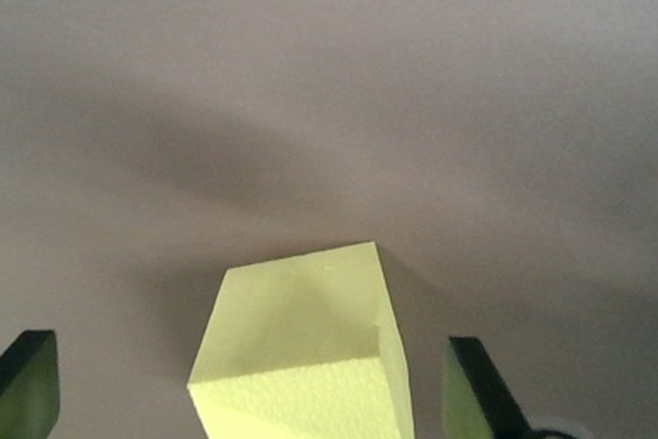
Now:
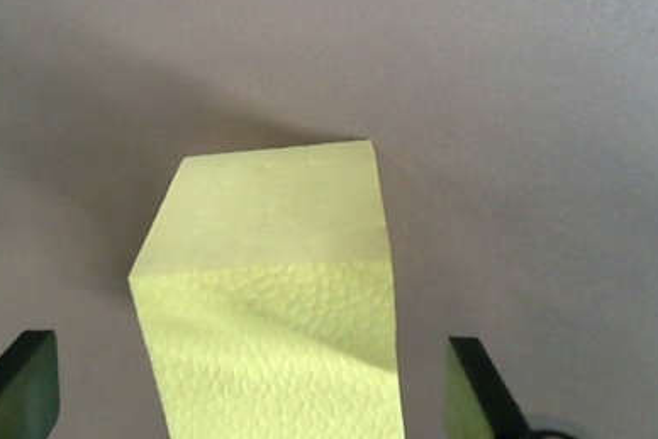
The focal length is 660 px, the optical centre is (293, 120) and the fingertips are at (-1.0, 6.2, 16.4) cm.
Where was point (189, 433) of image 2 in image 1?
out of view
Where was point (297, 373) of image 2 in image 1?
out of view
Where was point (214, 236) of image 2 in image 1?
[250, 345]
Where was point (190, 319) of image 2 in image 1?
[236, 415]
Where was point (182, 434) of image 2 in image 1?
out of view
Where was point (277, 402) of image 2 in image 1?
out of view
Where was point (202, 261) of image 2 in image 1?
[240, 368]
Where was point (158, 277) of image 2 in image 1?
[208, 383]
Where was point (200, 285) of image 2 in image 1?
[239, 389]
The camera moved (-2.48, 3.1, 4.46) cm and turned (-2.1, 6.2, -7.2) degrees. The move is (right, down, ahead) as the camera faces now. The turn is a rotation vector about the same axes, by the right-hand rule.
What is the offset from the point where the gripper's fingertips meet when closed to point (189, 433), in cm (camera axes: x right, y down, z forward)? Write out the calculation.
Match in image 1: out of view, so can't triangulate
Estimated depth ≈ 16.3 cm
Right of the camera = (x - centre x) × depth / focal length = (189 - 293) × 16.3 / 660 = -2.6 cm
Down from the camera = (y - centre y) × depth / focal length = (433 - 120) × 16.3 / 660 = 7.7 cm
Offset = (right, down, depth) - fingertips = (-2.6, 7.7, 16.3) - (-1.0, 6.2, 16.4) = (-1.6, 1.5, -0.1) cm
Is that point where the fingertips would close? maybe
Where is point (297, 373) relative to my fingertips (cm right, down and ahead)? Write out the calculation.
Match in image 1: out of view, so can't triangulate
Estimated depth ≈ 15.5 cm
Right of the camera = (x - centre x) × depth / focal length = (297 - 293) × 15.5 / 660 = 0.1 cm
Down from the camera = (y - centre y) × depth / focal length = (373 - 120) × 15.5 / 660 = 5.9 cm
Offset = (right, down, depth) - fingertips = (0.1, 5.9, 15.5) - (-1.0, 6.2, 16.4) = (1.1, -0.3, -0.9) cm
Is that point where the fingertips would close? yes
